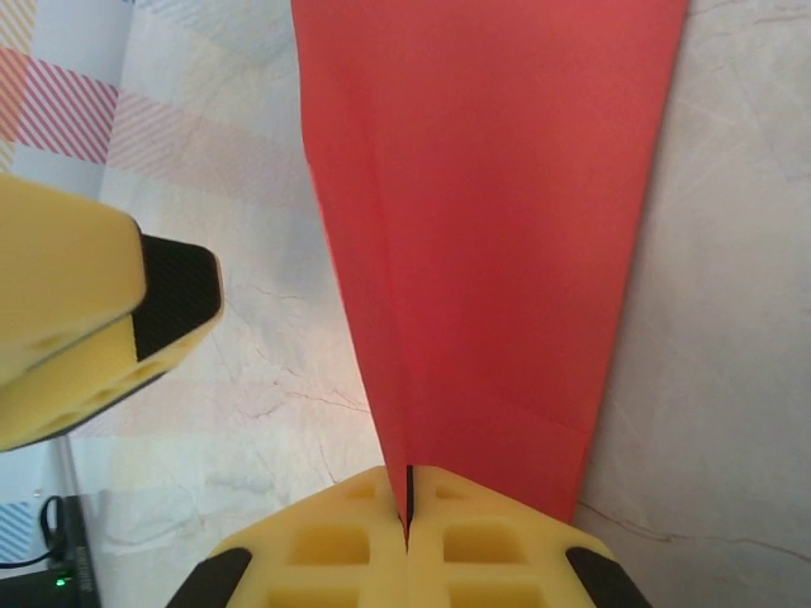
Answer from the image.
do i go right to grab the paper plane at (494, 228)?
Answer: Yep
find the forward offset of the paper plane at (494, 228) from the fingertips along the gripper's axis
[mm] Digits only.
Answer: 36
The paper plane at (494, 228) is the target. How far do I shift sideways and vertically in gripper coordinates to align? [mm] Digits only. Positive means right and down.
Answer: 19, -40
